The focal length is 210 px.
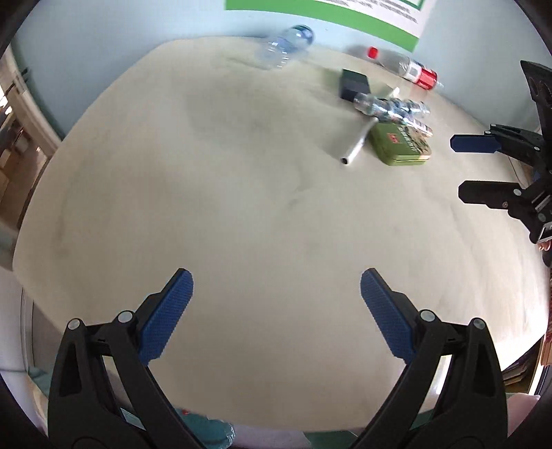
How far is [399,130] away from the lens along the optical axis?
240 mm

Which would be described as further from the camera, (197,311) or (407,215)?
(407,215)

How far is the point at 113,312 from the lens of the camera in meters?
0.142

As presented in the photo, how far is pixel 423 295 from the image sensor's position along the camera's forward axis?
17.3 centimetres

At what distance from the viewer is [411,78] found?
0.354m

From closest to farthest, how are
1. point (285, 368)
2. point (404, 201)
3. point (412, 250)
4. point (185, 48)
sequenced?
point (285, 368) < point (412, 250) < point (404, 201) < point (185, 48)

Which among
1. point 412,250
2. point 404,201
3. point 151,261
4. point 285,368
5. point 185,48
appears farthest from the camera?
point 185,48

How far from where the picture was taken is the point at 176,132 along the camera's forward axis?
23.4 centimetres

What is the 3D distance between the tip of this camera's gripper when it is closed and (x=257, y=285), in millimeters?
48

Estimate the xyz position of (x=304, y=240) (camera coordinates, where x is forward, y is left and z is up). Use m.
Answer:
(0.190, -0.025, -0.022)

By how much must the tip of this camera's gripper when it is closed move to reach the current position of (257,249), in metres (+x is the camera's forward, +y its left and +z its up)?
(0.052, 0.017, 0.005)

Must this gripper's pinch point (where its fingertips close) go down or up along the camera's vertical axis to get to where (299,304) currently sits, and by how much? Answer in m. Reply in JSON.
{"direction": "down", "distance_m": 0.039}

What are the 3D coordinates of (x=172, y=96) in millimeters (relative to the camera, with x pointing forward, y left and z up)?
(269, 165, 190)

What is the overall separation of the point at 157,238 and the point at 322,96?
29.7 cm

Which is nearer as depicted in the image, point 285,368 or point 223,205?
point 285,368

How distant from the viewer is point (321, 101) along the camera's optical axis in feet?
0.923

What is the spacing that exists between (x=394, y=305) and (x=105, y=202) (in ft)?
0.912

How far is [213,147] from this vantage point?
226 millimetres

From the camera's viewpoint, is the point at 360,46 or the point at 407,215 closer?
the point at 407,215

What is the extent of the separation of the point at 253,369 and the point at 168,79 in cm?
44.4

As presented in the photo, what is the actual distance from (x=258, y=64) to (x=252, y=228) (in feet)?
1.057

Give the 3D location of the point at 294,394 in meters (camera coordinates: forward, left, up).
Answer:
(0.131, -0.015, -0.150)

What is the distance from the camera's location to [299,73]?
31.6 centimetres

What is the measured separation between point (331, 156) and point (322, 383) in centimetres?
23.3

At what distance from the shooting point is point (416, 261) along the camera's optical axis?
18.8cm

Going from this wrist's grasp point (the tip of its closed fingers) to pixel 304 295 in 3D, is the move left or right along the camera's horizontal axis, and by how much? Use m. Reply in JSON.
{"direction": "right", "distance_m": 0.023}

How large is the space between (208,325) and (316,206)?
148 mm
